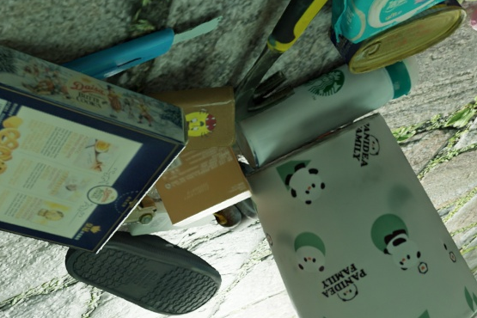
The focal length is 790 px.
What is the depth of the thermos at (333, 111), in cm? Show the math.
Opposite edges: (239, 146), (414, 59)
True size parallel to the image plane ~ 22.9 cm
Size in the image = sqrt((414 - 239)**2 + (146 - 59)**2) = 195 px
Distance = focal length * true size / size in the image = 790 * 22.9 / 195 = 92.8 cm
